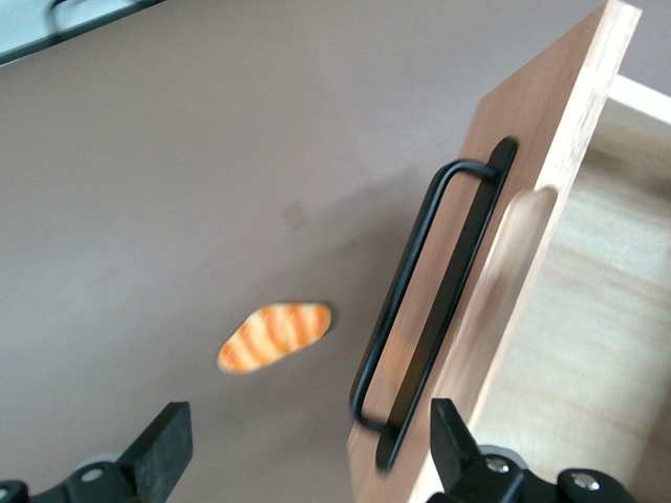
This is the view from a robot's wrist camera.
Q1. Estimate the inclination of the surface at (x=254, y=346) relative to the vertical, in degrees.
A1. 77

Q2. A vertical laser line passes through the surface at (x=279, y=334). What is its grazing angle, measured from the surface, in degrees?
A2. 80

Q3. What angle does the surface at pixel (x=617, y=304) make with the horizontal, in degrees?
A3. 5

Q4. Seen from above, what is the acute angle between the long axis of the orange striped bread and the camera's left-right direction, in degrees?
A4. 25

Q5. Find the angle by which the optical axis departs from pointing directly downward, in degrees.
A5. 6

